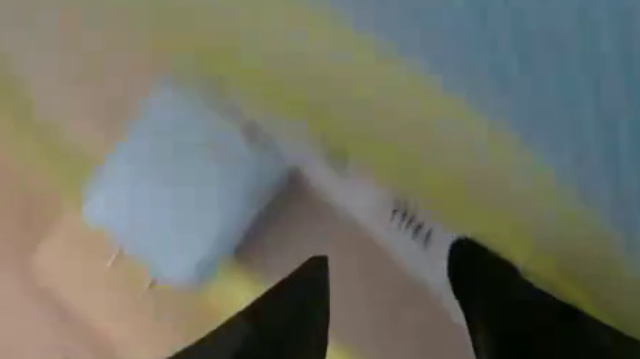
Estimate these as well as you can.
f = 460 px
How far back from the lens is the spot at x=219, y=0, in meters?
Estimated at 0.159 meters.
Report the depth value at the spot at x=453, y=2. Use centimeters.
Roughly 13.6 centimeters.
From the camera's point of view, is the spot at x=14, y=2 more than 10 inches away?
No
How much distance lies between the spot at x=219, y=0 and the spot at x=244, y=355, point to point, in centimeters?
It comes to 13.1 centimeters.
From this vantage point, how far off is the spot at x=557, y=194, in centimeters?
I'd say 12.0 centimeters.
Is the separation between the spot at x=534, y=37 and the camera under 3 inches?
No
